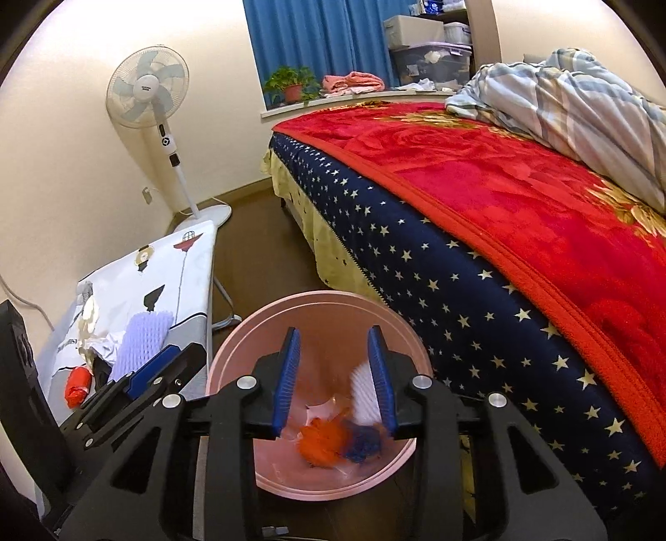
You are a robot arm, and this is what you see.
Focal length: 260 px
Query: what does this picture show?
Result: a bedroom seen from behind black and blue gripper jaws, with a pink tub holding a few colourful items, a bed with a red floral blanket, a small cloth-covered table and a standing fan in the corner.
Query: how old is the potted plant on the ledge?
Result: can't tell its age from the photo
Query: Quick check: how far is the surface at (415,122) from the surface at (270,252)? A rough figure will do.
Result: around 780 millimeters
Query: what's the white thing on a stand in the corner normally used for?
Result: blowing air to cool the room
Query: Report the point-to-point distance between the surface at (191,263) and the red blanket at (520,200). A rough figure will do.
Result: around 509 millimeters
